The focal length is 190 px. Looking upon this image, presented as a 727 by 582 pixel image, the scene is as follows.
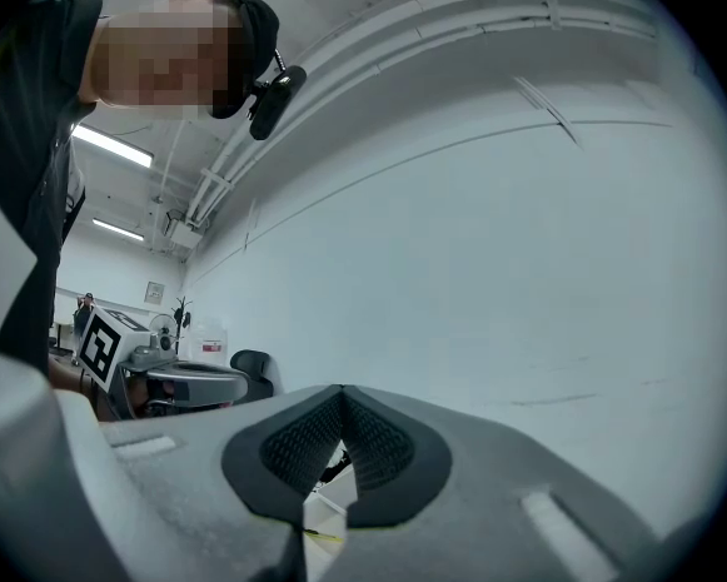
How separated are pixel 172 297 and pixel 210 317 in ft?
13.57

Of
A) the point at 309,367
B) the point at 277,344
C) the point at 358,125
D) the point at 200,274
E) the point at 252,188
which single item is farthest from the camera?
the point at 200,274

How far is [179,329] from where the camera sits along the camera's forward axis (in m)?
2.49

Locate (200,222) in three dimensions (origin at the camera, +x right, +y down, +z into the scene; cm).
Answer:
(-251.8, -111.1, 226.1)

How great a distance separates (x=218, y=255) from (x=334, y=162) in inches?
86.47

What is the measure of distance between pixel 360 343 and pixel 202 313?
2.77 metres

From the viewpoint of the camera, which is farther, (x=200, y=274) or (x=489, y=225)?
(x=200, y=274)

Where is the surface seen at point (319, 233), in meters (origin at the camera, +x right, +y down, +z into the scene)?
(-0.272, -0.365, 1.142)

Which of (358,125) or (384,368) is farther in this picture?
(358,125)

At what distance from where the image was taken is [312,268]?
1.09 meters

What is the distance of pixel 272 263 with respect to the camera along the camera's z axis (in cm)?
136.6

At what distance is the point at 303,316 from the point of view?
102.9cm

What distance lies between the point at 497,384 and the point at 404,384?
1.037 feet

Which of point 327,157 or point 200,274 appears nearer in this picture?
point 327,157

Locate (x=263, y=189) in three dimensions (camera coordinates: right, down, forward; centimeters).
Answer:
(-118.3, -124.0, 194.4)

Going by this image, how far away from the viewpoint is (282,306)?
1.16m

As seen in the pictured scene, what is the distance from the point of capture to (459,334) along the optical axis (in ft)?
1.99

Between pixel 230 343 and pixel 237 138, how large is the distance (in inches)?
73.39

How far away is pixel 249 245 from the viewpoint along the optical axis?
1.72 m

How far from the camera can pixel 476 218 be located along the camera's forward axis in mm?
673

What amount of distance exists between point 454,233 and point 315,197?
101.6 cm

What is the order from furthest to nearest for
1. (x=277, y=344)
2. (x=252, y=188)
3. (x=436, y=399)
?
(x=252, y=188)
(x=277, y=344)
(x=436, y=399)

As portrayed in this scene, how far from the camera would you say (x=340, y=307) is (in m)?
0.91
